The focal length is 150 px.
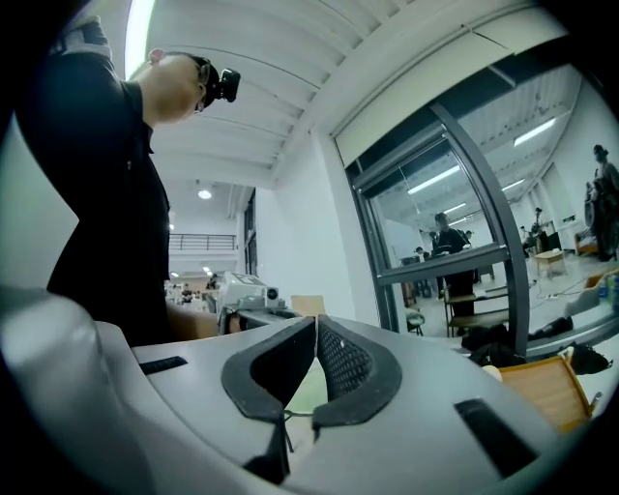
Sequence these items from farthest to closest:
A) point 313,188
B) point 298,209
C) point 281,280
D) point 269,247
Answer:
point 269,247
point 281,280
point 298,209
point 313,188

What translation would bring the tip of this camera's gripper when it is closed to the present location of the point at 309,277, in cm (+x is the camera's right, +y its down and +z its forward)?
(-3.4, 24.5, 118.9)

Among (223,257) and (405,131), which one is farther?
(223,257)

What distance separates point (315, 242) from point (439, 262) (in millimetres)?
900

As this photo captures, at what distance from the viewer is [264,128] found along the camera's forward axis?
54.56 inches

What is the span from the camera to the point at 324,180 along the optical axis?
1142 mm

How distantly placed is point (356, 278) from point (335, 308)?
0.927 feet

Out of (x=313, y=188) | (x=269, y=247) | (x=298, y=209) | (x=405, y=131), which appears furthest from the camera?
(x=269, y=247)

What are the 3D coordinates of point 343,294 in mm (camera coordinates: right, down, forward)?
(199, 335, 949)

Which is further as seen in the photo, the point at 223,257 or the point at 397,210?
the point at 223,257

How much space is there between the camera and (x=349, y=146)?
117.5 cm

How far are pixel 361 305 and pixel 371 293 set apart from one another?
140mm

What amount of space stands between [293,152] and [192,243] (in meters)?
5.75

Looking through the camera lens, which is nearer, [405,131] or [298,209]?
[405,131]

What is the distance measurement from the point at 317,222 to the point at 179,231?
6.36 m

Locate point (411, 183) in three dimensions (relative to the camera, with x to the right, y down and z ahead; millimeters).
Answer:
(726, -464, 925)

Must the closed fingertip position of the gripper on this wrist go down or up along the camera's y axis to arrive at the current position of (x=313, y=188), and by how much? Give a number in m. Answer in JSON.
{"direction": "up", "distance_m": 0.571}

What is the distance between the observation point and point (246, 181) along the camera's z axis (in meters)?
1.85

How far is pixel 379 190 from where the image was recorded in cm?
113.1

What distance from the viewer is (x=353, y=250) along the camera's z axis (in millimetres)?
1005

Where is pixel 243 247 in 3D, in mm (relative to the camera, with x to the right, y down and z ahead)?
(-2832, 115, 5446)

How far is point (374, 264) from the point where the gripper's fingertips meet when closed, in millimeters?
1053

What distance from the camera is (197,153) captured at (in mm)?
1414

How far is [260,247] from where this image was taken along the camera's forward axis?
2695mm

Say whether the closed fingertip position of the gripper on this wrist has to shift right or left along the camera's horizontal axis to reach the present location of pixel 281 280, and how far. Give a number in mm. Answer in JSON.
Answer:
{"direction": "left", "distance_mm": 415}

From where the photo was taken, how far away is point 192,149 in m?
1.34

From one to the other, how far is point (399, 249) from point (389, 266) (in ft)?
0.49
